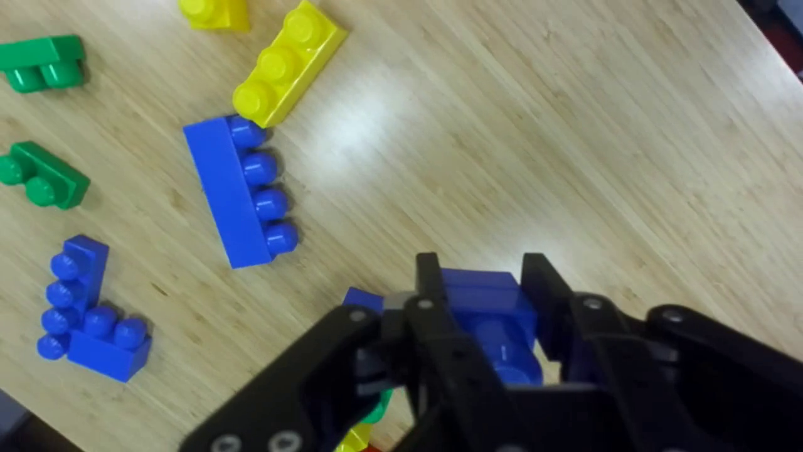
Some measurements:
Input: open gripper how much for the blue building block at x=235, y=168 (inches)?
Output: 2.3
